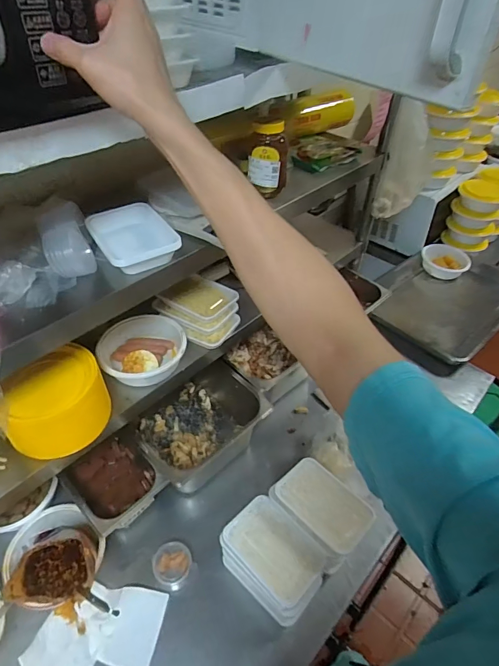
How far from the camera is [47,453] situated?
2.249ft

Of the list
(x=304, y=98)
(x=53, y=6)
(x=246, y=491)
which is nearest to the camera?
(x=53, y=6)

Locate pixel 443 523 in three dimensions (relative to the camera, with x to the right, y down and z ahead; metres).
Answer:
(0.120, 0.118, 0.252)

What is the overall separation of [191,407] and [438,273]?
41.83 inches

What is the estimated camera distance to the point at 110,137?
0.481 m

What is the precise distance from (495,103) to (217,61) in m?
1.362

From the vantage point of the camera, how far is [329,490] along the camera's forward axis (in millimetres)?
768

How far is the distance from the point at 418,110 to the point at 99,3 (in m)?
0.795

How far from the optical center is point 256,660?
27.21 inches

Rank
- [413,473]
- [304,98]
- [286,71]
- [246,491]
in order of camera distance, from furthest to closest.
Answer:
[304,98], [246,491], [286,71], [413,473]

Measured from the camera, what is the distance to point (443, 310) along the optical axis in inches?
57.16

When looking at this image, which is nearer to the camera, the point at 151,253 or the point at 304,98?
the point at 151,253

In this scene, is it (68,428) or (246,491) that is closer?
(68,428)

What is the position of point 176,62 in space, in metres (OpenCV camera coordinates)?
(-0.092, -0.340, 0.512)

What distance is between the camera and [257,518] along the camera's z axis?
0.746 m

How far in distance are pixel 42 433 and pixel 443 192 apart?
1.561 metres

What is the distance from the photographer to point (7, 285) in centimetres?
58.4

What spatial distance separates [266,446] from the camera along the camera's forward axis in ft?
3.251

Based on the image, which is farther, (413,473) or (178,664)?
(178,664)

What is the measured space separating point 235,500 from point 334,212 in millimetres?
1298

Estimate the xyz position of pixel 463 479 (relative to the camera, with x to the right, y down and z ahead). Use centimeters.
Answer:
(12.9, 8.8, 24.5)

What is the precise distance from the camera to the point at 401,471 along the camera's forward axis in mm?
280

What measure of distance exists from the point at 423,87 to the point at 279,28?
27.0cm
